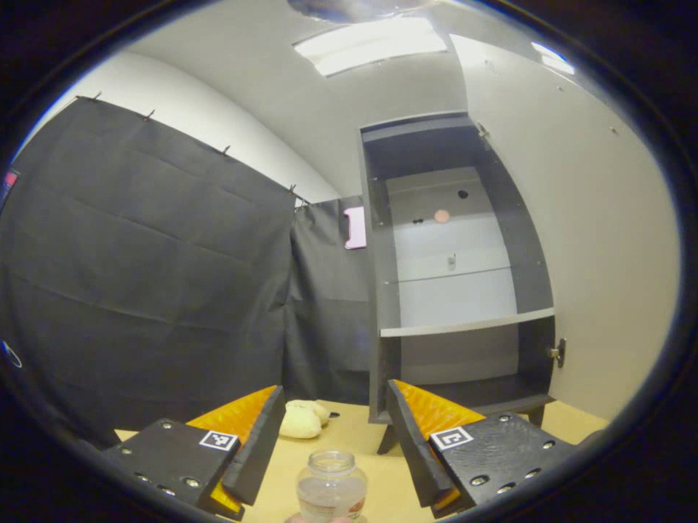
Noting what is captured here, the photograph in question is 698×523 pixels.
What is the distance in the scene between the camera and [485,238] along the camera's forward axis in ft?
2.247

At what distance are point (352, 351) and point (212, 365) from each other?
63.8 centimetres

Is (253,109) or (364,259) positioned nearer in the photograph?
(364,259)

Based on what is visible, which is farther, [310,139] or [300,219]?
[310,139]

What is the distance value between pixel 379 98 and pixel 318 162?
1.249m

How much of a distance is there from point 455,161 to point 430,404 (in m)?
0.910

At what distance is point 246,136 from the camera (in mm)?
1623

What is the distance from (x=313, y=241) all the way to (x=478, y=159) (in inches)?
40.19

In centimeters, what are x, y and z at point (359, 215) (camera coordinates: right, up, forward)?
(6.8, 32.0, 139.6)

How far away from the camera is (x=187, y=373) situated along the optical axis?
67.7 centimetres

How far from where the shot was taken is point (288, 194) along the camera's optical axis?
1.563 metres

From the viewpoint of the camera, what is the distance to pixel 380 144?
0.643 metres

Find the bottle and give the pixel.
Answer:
[332, 489]

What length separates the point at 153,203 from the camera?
2.344 ft

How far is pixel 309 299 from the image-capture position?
1.175m

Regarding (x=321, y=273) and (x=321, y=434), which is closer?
(x=321, y=434)

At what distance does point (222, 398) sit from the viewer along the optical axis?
2.448 ft

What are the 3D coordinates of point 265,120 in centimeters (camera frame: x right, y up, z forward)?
(-81.2, 166.0, 185.5)
